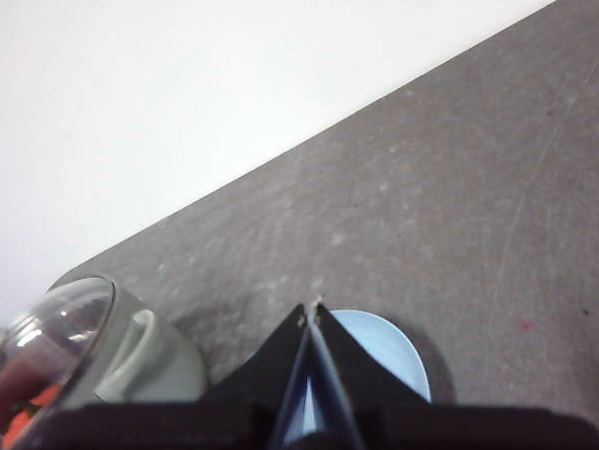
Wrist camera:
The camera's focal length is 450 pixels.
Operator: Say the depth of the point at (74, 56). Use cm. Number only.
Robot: 77
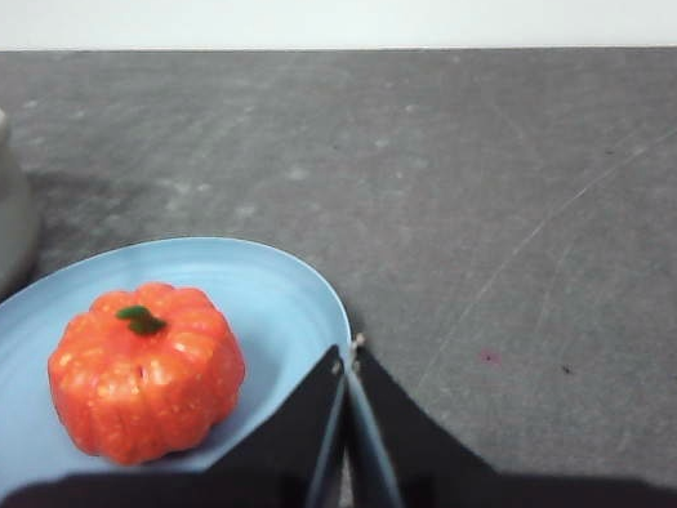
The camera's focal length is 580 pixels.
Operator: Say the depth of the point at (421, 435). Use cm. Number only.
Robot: 9
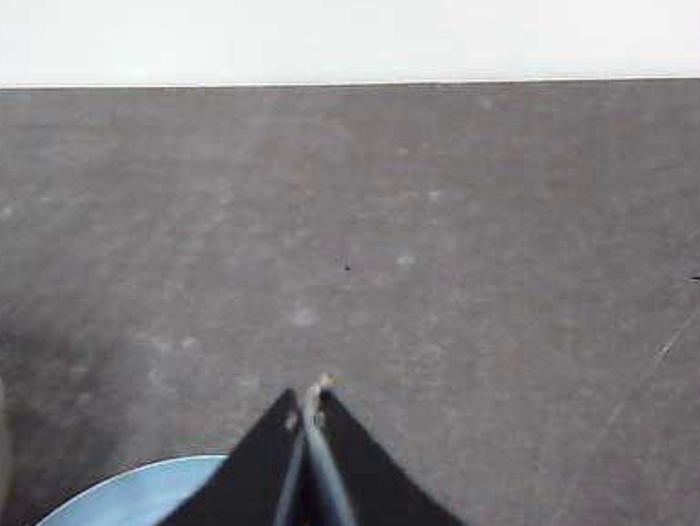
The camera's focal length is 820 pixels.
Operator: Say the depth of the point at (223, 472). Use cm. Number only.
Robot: 10
